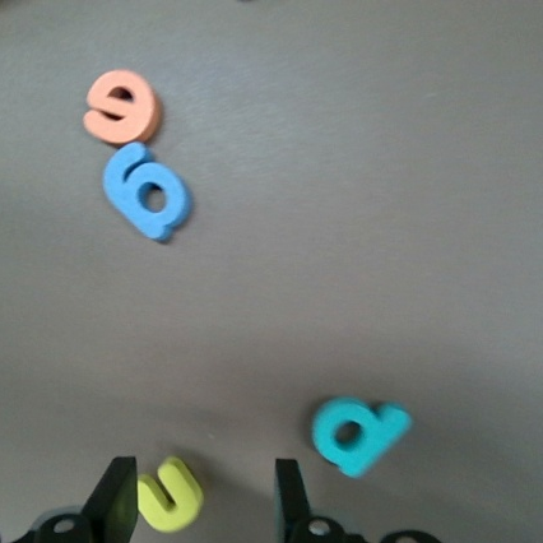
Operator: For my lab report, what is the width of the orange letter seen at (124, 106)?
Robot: 0.026 meters
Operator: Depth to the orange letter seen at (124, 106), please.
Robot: 0.178 meters or so.
